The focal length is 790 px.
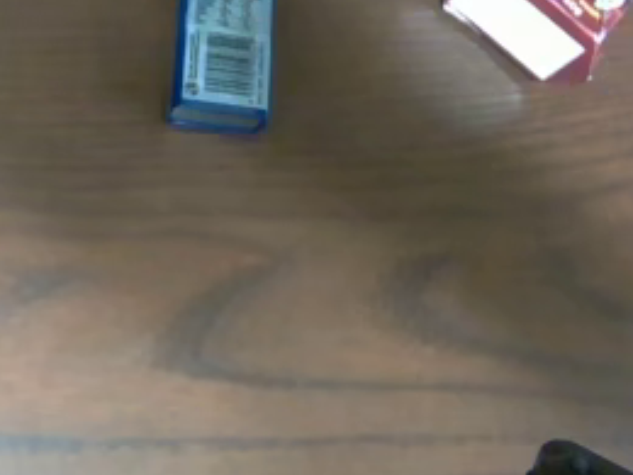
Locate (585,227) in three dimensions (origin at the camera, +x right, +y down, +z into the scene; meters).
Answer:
(0.115, -0.005, 0.383)

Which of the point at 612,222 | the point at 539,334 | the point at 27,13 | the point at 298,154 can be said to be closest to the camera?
the point at 27,13

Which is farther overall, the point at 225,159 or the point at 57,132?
the point at 225,159

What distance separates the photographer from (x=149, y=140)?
31.6 centimetres

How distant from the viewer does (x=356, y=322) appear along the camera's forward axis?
334 millimetres

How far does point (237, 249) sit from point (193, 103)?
6.1 cm

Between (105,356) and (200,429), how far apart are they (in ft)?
0.15

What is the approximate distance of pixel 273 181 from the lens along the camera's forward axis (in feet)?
1.09

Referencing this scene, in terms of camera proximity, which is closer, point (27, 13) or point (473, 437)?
point (27, 13)

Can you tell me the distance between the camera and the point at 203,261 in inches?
12.37

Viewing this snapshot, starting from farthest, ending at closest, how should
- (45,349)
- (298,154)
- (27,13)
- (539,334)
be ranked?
(539,334) → (298,154) → (27,13) → (45,349)

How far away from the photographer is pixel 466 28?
0.38 meters

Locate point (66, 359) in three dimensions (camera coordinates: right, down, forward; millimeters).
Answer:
(-93, 46, 287)

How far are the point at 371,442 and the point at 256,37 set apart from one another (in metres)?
0.17

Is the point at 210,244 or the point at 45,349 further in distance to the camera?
the point at 210,244

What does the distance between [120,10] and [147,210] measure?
8.7 centimetres

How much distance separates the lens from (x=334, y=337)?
329 mm

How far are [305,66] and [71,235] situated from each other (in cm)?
12.6

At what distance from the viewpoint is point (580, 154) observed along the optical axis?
1.282 ft

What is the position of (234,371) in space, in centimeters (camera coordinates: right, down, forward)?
(-3.3, 5.2, 31.1)

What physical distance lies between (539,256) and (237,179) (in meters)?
0.14

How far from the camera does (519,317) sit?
1.188ft

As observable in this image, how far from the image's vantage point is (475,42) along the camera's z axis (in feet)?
1.26
